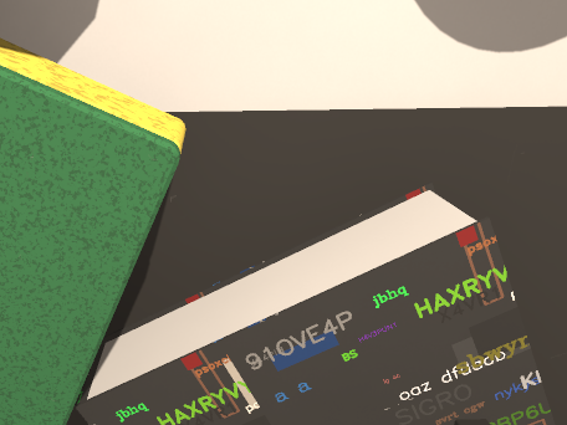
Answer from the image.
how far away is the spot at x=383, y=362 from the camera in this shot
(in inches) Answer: around 5.4 inches
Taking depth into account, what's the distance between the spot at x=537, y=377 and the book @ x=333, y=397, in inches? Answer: around 2.4 inches
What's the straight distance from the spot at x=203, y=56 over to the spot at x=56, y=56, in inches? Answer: around 1.6 inches
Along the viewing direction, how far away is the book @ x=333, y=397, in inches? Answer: around 5.5 inches
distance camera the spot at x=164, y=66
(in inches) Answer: around 5.3 inches
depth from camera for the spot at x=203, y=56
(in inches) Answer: around 5.3 inches
